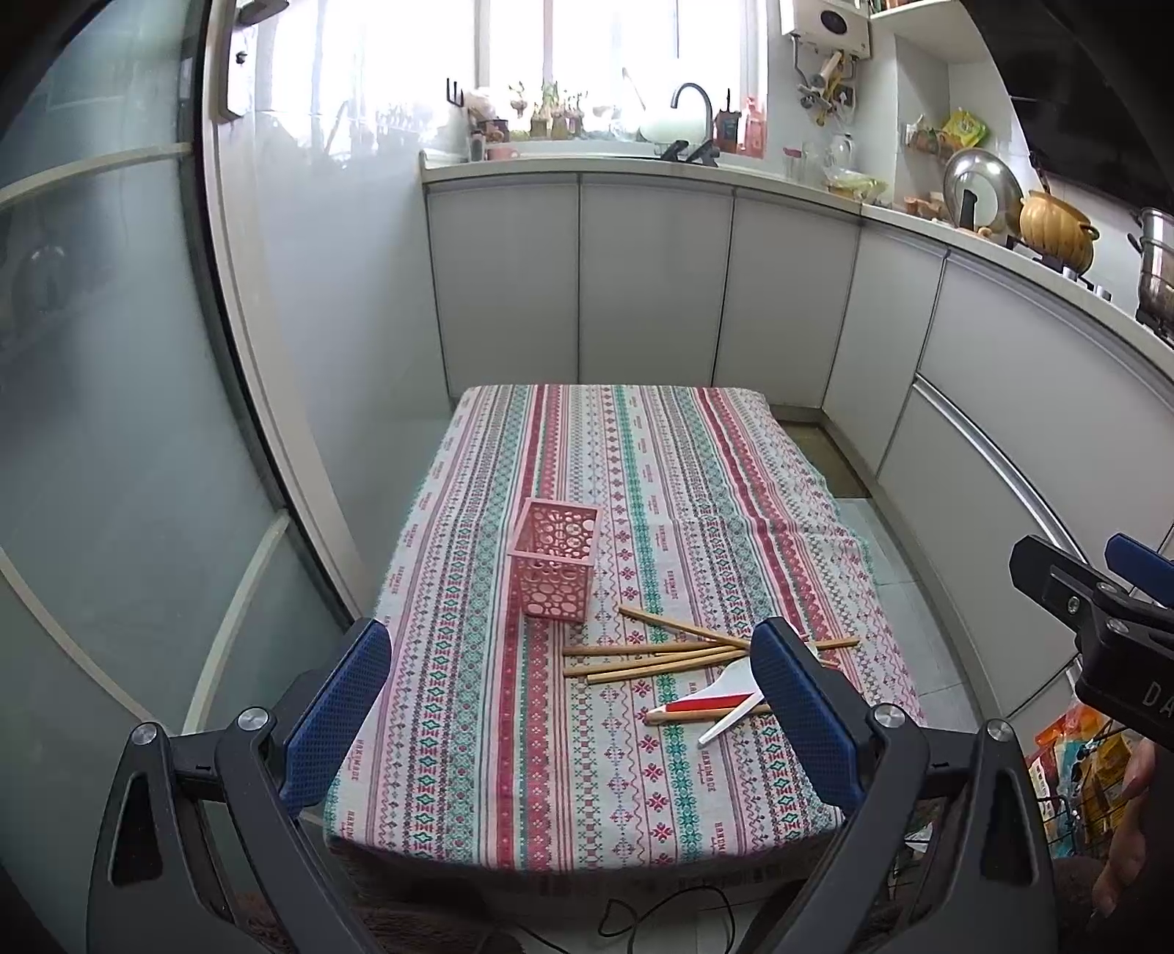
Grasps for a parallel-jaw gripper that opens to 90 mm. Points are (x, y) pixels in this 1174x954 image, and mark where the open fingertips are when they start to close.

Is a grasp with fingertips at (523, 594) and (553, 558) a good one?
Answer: Yes

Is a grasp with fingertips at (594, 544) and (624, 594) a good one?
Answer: No

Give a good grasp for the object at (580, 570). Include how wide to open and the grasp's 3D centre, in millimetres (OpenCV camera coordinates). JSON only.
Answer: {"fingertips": [[507, 561], [601, 564]], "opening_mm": 90, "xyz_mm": [-19, 64, 427]}

